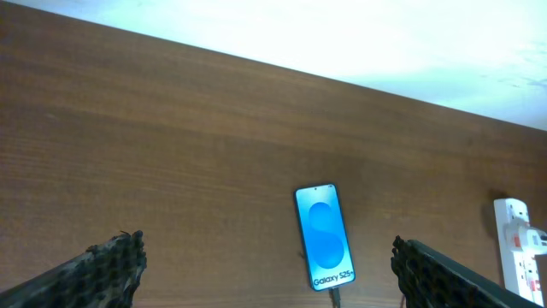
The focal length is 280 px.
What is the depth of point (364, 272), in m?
0.458
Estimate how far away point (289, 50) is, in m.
0.467
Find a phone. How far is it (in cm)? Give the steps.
Pixel: (331, 270)
Edge pixels: (314, 185), (334, 287)
Apparent size = √((334 − 314)² + (287 − 185)²) = 104 px
Physical size ≈ 16.0 cm
Depth = focal length × physical size ÷ apparent size = 280 × 16.0 ÷ 104 = 43.1 cm
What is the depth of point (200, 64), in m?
0.469
